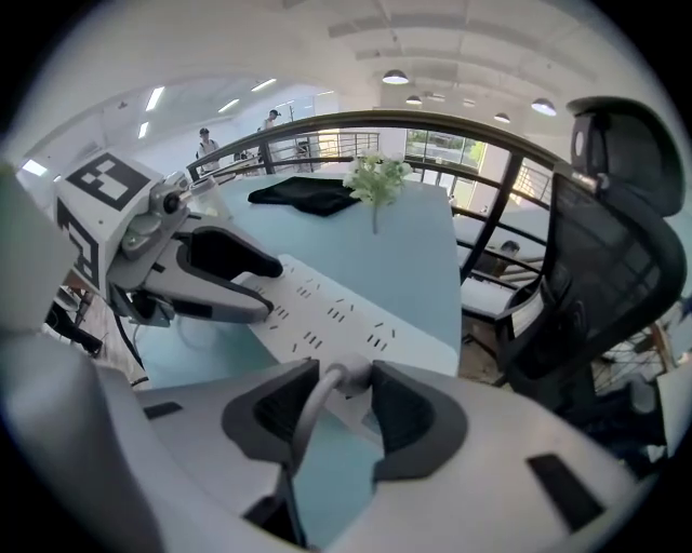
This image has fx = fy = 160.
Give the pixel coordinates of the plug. (346, 379)
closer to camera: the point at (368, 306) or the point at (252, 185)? The point at (368, 306).
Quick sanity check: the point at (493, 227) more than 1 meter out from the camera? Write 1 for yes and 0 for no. 0
